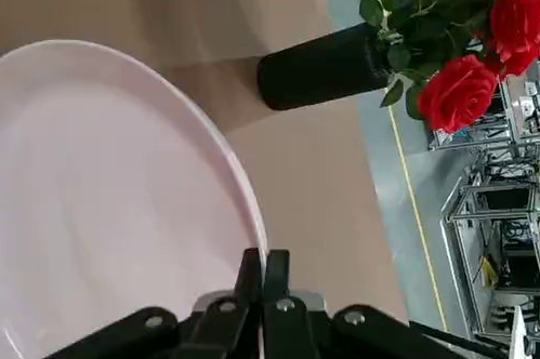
> For a robot that picked up the black vase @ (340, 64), which way would it carry it to reach the plate @ (100, 199), left or right in the frame?
left
> In terms of width, is the black vase smaller than 4.2 centimetres? Yes or no?
No
> Look at the plate @ (100, 199). Is the black vase closer to the camera than that, or farther?
farther
> On the screen, to get to the plate @ (100, 199), which vertical direction does the black vase need to take?
down
